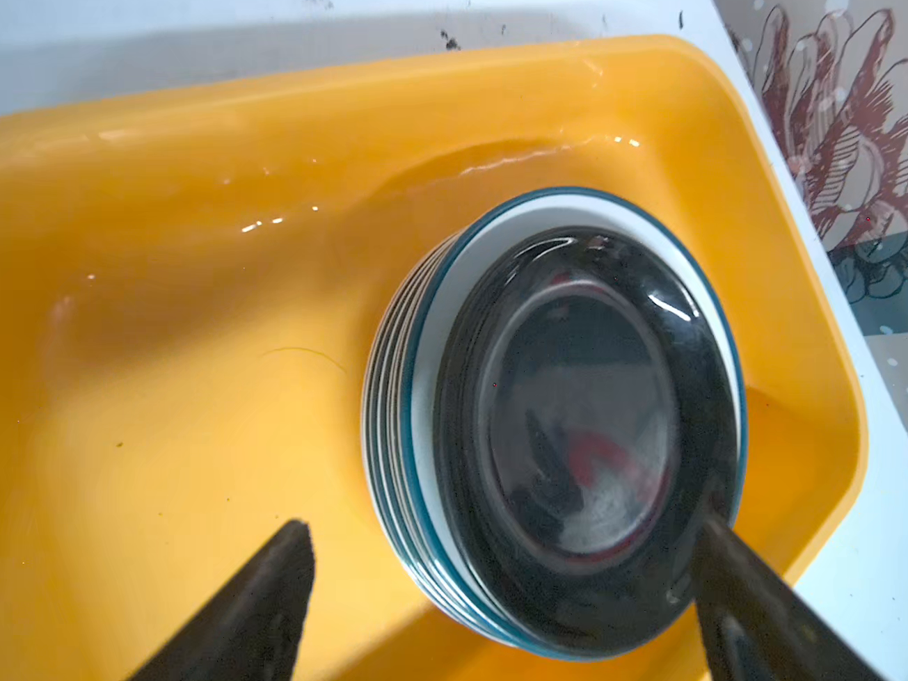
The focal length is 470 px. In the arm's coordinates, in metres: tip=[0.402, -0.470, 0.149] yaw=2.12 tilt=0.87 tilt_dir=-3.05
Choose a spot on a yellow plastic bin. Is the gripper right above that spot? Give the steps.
Yellow plastic bin: at (120, 277)
Going straight down, the gripper lands at: (394, 493)
Gap right in the image ≈ -0.097 m
Gap up in the image ≈ 0.073 m
Image right, in the arm's axes = (cos(yaw), sin(yaw)) = (cos(2.12), sin(2.12)) = (-0.522, 0.853)
Image up, in the arm's axes = (-sin(yaw), cos(yaw)) = (-0.853, -0.522)
Move = gap right * image right + gap up * image up = -0.097 * (-0.522, 0.853) + 0.073 * (-0.853, -0.522) = (-0.012, -0.121) m
Target = tip + move = (0.402, -0.470) + (-0.012, -0.121) = (0.390, -0.591) m
Length of the move = sqrt((-0.012)^2 + (-0.121)^2) = 0.122 m
Lined up (within 0.02 m)? 0.122 >= 0.02, so no
